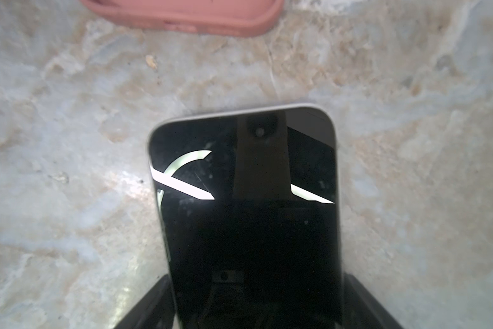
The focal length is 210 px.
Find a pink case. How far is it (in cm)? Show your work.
Pixel: (212, 4)
Edges: (85, 5), (283, 5)
Size in the image = 283 - 85 = 198 px
Physical size ≈ 7.2 cm
Distance = focal length × physical size / size in the image = 210 × 7.2 / 198 = 7.6 cm
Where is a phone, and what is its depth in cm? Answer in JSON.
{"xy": [273, 300], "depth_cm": 8.5}
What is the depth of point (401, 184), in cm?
9.0
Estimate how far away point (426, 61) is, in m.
0.082
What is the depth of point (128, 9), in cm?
8.0
